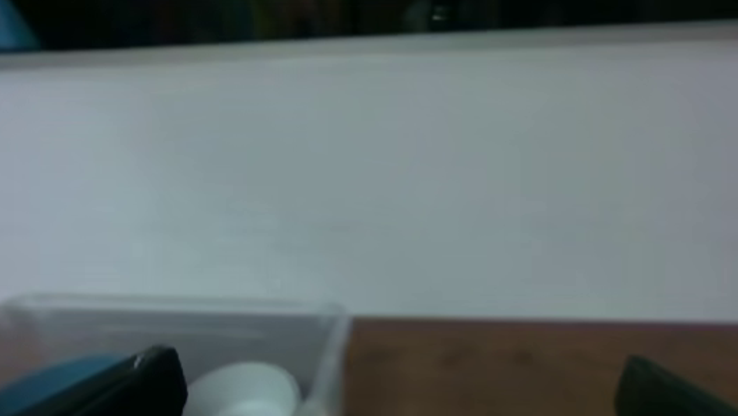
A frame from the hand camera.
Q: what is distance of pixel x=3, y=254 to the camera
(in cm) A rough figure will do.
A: 72 centimeters
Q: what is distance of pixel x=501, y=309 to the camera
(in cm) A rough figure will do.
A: 62 centimeters
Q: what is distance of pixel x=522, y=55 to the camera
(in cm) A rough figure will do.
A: 49 centimeters
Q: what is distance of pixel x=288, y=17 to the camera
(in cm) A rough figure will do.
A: 57 centimeters
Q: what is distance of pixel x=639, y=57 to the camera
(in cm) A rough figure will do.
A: 48 centimeters
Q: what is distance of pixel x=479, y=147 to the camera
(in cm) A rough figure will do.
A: 54 centimeters
